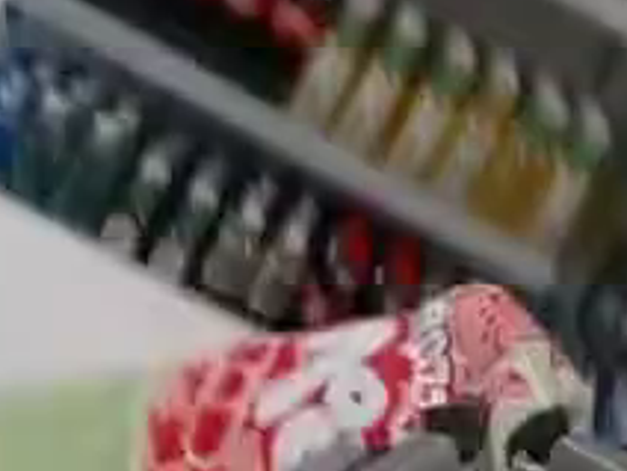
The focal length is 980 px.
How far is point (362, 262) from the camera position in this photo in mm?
1386

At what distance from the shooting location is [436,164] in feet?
4.345

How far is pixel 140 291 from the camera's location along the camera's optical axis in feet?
1.982

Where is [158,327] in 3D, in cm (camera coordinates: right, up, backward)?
(-8.8, -5.2, -58.4)

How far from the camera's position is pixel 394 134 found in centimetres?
132.2

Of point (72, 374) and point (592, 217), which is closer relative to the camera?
point (72, 374)

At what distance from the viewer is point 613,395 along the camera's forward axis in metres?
1.473

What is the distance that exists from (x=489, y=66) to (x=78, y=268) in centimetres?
85.9

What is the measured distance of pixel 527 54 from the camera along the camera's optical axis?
1.538m

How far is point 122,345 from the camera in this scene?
55.5cm

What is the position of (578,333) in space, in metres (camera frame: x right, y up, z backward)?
(0.349, -0.128, -1.260)

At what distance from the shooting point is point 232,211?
1402 millimetres

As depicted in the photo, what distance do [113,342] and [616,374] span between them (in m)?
1.160

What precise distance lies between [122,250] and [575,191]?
62.6cm

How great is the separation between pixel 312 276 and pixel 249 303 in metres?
0.095

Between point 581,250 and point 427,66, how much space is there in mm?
326

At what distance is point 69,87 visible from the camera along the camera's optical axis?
1.410m

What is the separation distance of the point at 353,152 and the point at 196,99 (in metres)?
0.218

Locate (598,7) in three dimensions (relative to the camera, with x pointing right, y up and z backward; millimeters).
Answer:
(377, 300, -1239)
